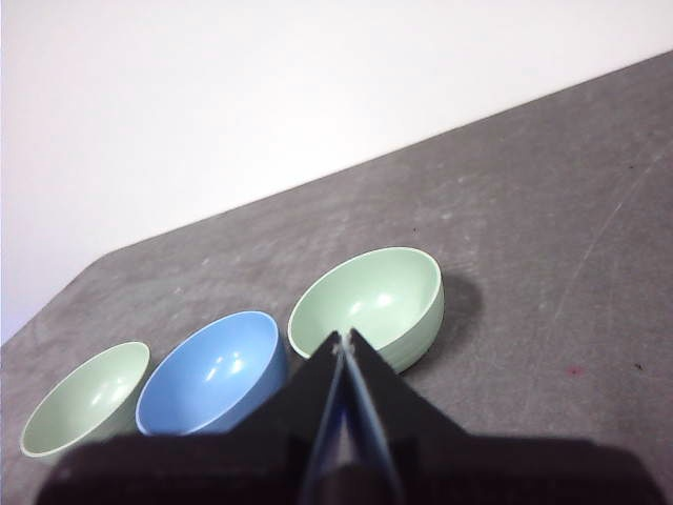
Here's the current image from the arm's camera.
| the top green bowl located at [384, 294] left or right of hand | right |
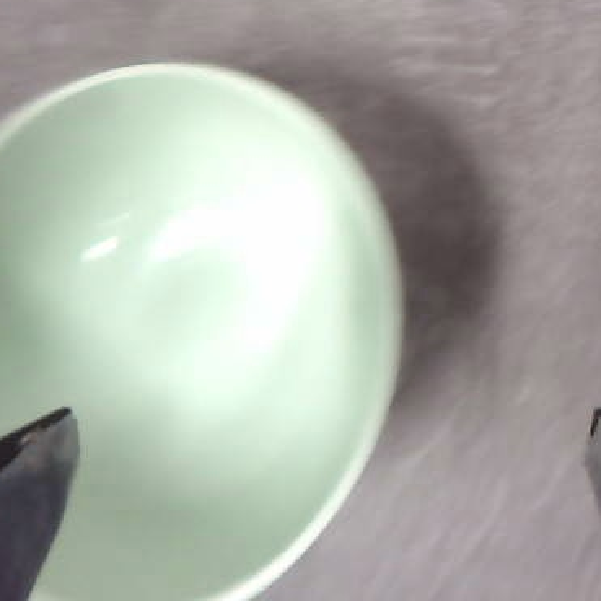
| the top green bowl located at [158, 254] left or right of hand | left |
